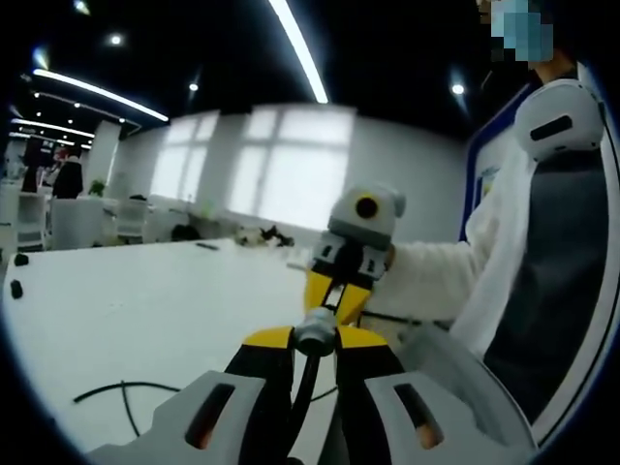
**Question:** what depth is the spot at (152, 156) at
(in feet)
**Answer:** 10.4

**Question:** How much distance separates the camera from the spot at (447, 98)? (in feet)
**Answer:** 5.7

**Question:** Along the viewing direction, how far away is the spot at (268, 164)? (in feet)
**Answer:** 8.8

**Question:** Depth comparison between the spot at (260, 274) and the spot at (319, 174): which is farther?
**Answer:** spot at (319, 174)

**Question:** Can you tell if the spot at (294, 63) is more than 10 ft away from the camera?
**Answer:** Nope

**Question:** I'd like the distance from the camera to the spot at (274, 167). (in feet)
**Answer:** 8.8

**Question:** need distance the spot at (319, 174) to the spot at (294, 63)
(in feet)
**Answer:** 5.2

